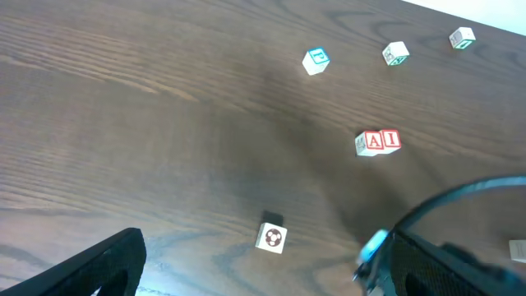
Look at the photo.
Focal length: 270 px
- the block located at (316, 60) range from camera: 17.2 in.
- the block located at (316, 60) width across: 1.6 in.
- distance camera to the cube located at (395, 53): 18.8 in.
